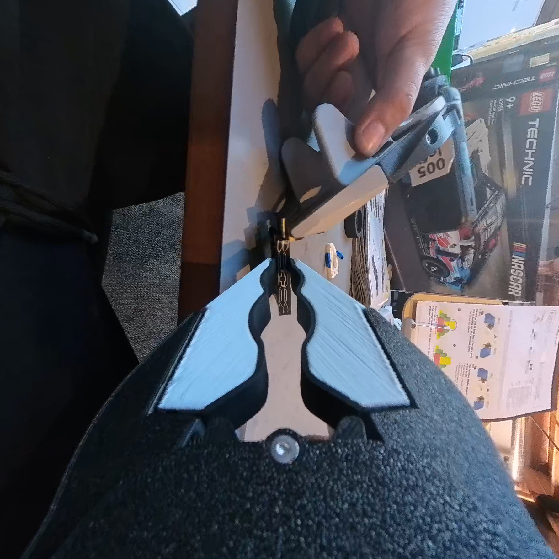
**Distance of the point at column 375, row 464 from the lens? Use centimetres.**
Estimated at 4.7cm.

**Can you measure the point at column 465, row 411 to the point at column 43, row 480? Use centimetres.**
It comes to 21.5cm.

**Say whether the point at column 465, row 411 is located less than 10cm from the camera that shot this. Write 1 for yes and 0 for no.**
1

